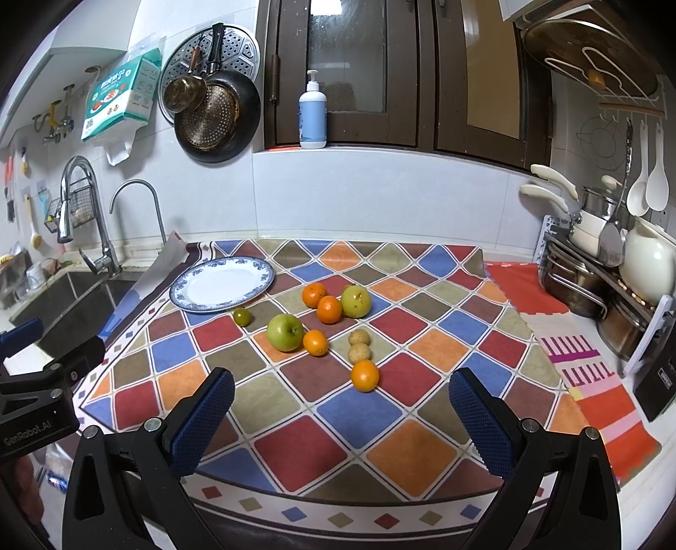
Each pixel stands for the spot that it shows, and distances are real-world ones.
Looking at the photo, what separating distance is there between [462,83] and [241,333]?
70.7 centimetres

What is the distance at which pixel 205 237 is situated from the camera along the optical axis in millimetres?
600

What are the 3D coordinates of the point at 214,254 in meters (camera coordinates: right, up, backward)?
(-0.315, 0.090, -0.587)

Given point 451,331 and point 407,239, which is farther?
point 407,239

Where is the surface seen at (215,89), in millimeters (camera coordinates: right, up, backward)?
(-262, 417, -372)

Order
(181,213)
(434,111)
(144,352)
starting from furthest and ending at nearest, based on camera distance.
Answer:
(181,213) > (434,111) > (144,352)

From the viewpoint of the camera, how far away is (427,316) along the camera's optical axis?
0.406 metres

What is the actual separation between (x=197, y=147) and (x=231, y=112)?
0.113m

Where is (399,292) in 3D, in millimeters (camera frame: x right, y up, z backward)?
(105, -3, -467)

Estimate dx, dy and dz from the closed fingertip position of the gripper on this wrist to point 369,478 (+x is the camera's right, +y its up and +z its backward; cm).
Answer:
(2.4, -13.1, -6.0)

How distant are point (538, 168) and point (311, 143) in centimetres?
50.1

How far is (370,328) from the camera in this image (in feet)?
1.250

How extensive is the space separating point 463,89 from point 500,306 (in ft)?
1.666

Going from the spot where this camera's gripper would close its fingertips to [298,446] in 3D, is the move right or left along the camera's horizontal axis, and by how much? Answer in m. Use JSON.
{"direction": "left", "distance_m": 0.043}

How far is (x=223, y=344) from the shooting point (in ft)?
1.109

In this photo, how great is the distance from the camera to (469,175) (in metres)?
0.486

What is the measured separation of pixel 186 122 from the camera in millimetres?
411

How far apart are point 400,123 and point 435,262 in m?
0.334

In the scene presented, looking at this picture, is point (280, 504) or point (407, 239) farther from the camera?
point (407, 239)

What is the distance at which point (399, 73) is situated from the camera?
0.433 m

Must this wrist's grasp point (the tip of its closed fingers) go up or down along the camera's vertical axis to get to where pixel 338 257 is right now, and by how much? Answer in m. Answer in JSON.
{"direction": "up", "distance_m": 0.111}

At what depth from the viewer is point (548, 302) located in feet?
1.429

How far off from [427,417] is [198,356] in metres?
0.300

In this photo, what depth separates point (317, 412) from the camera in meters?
0.255

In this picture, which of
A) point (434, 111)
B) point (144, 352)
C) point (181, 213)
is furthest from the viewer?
point (181, 213)

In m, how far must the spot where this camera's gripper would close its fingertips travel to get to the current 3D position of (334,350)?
0.214

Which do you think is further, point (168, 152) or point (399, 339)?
point (168, 152)
